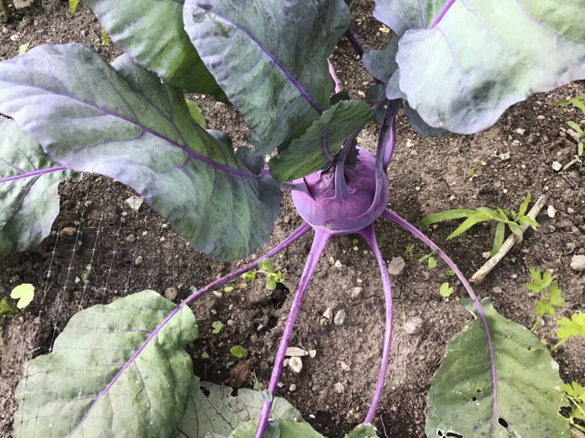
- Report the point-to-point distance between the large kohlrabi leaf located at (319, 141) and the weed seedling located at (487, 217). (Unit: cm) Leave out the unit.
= 18.9
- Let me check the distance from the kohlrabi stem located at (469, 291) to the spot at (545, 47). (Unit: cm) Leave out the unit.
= 21.3
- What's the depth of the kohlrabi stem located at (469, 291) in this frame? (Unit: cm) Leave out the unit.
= 45.7
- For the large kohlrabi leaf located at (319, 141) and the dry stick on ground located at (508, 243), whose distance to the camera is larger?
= dry stick on ground
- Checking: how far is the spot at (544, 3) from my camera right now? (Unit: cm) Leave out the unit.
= 30.0
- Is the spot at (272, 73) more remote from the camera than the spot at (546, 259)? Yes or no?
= No
